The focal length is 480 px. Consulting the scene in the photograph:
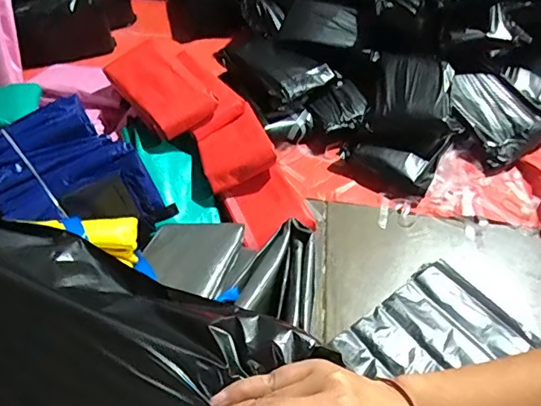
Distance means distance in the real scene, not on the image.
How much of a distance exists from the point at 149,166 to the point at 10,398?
0.872m

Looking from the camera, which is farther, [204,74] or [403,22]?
[403,22]

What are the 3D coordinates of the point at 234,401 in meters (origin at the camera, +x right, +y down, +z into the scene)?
(-0.023, 0.126, 0.304)

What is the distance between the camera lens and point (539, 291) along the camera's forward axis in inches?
41.38

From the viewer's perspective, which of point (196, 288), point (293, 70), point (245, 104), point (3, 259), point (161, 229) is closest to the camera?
point (3, 259)

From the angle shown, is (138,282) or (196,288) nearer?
(138,282)

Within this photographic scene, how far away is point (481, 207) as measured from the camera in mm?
1191

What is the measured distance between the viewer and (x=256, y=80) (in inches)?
53.41

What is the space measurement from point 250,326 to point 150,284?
0.105 meters

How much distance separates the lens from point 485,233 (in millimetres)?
1151

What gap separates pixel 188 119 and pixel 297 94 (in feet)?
1.040

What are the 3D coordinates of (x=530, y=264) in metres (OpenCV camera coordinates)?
(0.598, 0.141, 1.100)

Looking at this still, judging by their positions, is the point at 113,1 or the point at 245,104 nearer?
the point at 245,104

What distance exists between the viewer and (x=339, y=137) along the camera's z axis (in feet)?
4.244

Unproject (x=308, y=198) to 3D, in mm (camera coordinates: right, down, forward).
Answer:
(96, -12, 1204)

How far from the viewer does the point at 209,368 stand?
317 mm

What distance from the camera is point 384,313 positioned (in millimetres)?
988

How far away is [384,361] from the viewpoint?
0.924m

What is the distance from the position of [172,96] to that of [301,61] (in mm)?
419

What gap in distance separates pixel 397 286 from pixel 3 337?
2.897 ft

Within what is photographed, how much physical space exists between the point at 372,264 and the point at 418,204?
212 millimetres

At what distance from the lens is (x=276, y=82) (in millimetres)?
1330

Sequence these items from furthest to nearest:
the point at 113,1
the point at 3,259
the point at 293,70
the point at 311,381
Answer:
1. the point at 113,1
2. the point at 293,70
3. the point at 3,259
4. the point at 311,381
